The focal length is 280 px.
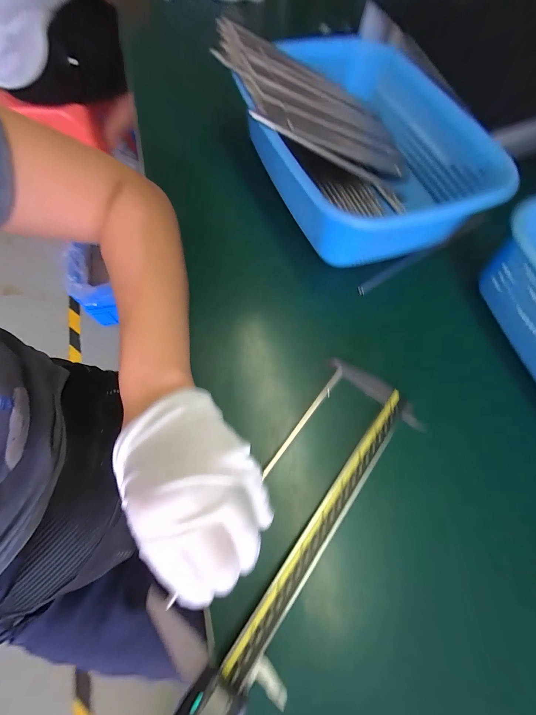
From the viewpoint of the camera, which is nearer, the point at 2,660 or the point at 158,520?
the point at 158,520

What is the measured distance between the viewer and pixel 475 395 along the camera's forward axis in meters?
0.455

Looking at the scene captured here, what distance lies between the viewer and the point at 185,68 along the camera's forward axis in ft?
1.067

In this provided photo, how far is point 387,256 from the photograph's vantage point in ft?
0.926

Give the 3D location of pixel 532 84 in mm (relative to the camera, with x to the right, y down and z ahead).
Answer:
(464, -479, 490)

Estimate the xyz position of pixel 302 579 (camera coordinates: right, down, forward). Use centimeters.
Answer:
(2.2, 14.4, 18.1)

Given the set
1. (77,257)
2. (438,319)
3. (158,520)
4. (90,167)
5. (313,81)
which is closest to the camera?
(158,520)

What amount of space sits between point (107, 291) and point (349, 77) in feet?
2.533

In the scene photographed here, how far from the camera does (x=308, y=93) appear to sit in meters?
0.293

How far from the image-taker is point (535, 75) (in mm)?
471

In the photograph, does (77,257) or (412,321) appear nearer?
(412,321)

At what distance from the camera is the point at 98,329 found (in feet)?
3.386

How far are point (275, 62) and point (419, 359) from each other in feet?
1.401

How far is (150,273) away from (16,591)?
0.308m

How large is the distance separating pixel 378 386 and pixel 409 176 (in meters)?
0.281

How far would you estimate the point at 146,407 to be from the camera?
0.179 meters

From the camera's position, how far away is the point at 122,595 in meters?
0.327

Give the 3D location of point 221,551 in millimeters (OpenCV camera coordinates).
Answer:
(-26, 108, 156)

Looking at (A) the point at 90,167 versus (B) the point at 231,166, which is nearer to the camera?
(A) the point at 90,167

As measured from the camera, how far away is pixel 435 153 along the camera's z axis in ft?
1.056

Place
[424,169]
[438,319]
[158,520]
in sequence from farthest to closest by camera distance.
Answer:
[438,319], [424,169], [158,520]

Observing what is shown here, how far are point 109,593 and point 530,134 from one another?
747 mm

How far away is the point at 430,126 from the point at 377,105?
0.072 metres
